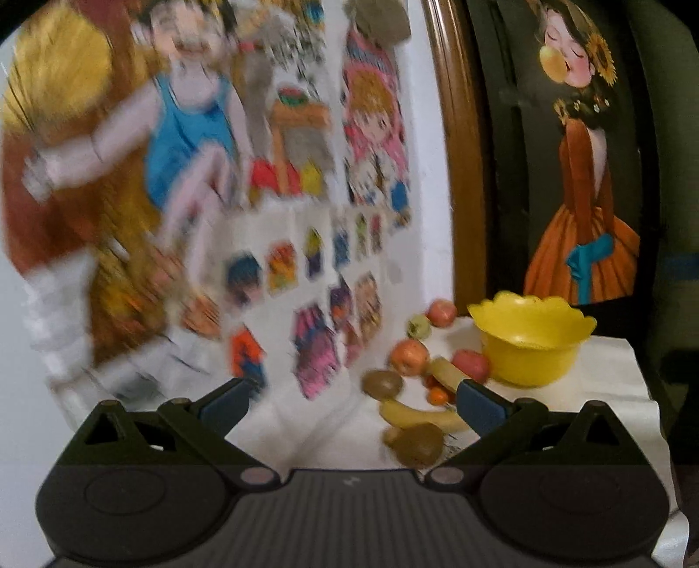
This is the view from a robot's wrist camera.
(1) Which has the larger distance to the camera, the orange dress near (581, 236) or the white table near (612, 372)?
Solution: The orange dress
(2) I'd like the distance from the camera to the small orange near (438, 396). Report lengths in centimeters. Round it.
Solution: 46 cm
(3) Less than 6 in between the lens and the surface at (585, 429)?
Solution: Yes
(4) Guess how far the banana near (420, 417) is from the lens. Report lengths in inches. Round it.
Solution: 16 in
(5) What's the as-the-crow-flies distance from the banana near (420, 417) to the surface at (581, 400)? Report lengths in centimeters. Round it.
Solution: 27 cm
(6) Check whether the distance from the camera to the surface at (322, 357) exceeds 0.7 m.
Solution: No
